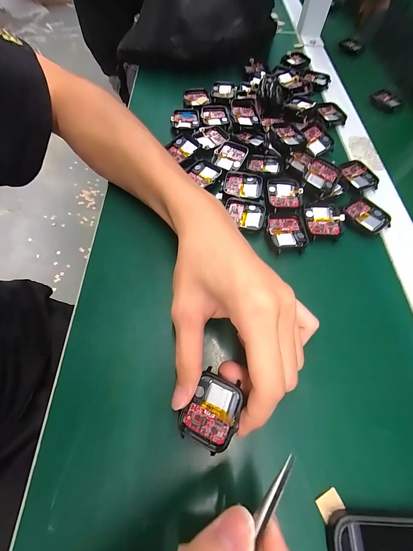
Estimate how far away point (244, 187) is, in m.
0.252
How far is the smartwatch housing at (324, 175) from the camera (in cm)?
25.4
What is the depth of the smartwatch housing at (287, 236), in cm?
22.8
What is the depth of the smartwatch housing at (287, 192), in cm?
24.9
